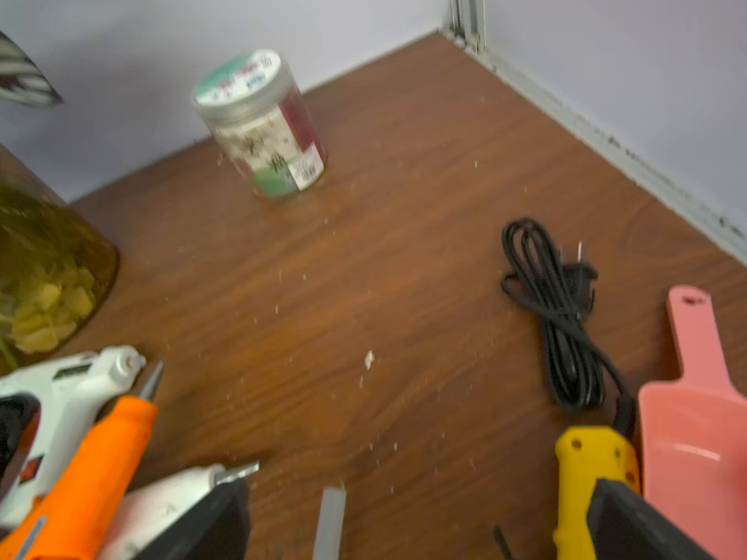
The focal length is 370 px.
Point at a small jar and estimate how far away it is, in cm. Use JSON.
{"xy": [250, 107], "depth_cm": 29.4}
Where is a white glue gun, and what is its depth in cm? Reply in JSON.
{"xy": [70, 384], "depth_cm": 25.7}
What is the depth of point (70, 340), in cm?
31.7
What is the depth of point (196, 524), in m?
0.073
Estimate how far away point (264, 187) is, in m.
0.351
